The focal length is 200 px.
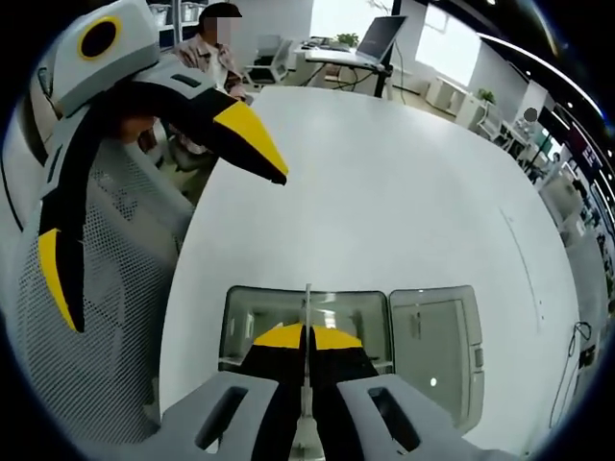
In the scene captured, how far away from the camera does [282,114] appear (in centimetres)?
38.1

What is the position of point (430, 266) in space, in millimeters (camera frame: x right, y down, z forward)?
(145, 38, 207)

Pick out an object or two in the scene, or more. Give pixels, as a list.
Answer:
- thin clear divider [308, 292]

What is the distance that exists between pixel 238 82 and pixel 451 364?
133.8 centimetres

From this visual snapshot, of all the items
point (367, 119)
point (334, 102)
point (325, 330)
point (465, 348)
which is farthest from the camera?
point (334, 102)

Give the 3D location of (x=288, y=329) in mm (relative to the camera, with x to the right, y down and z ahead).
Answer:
(-10, 49, 97)

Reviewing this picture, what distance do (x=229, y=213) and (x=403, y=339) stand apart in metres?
0.22

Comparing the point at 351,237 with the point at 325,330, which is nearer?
the point at 325,330

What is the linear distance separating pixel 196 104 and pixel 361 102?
550mm

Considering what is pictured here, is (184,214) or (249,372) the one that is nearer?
(249,372)

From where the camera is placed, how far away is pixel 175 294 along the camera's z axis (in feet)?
0.55

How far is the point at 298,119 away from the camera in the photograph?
0.37 m

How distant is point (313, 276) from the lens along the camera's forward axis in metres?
0.19

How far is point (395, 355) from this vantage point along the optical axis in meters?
0.13

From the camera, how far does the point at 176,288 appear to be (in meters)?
0.17

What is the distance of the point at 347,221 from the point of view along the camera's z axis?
233mm

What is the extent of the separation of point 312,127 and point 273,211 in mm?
224

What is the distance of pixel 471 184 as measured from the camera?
0.32 meters
